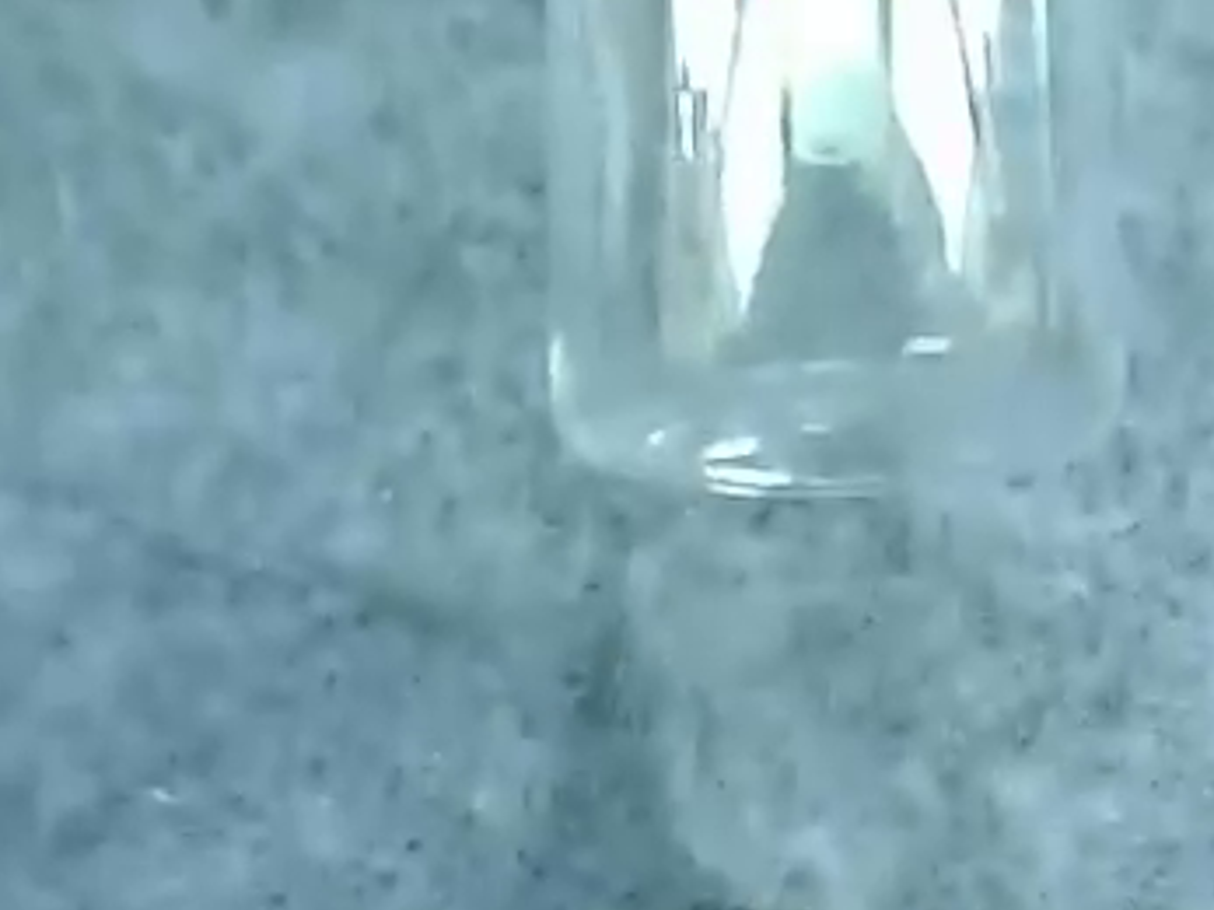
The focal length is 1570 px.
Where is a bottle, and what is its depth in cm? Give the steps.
Location: (834, 85)
Opposite edges: (551, 169), (1100, 169)
Size in the image = 1100 - 551 = 549 px
Actual size: about 4.8 cm
Depth = focal length * actual size / size in the image = 1570 * 4.8 / 549 = 13.7 cm
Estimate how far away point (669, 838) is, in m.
0.13
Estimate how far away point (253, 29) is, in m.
0.13
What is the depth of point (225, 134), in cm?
12.8
